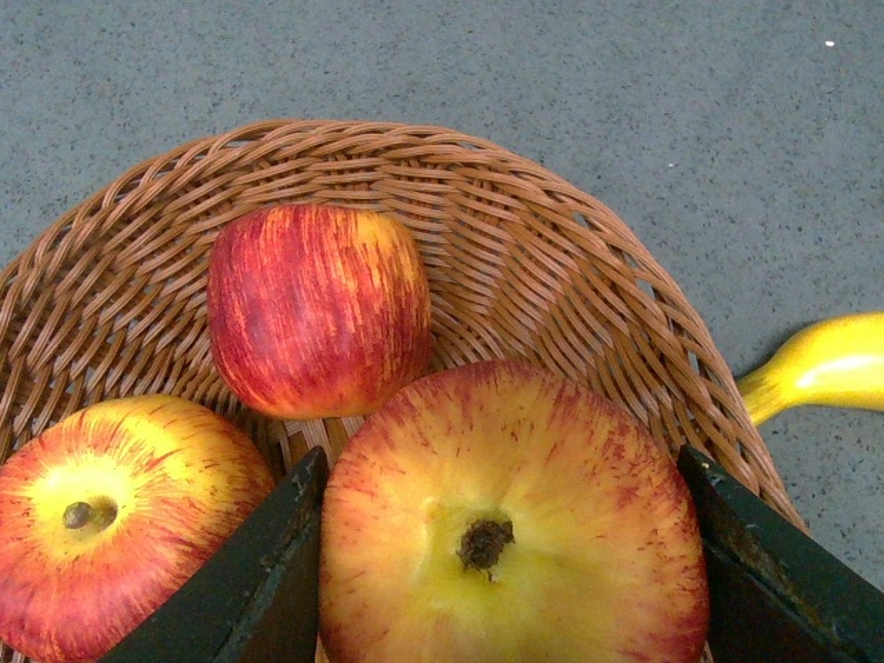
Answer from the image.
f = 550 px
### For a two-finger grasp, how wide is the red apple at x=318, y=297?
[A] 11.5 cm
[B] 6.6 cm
[B] 6.6 cm

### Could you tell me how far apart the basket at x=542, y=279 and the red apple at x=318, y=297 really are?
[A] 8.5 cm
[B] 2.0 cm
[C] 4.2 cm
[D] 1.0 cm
[A] 8.5 cm

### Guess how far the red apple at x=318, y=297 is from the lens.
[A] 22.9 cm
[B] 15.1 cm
[B] 15.1 cm

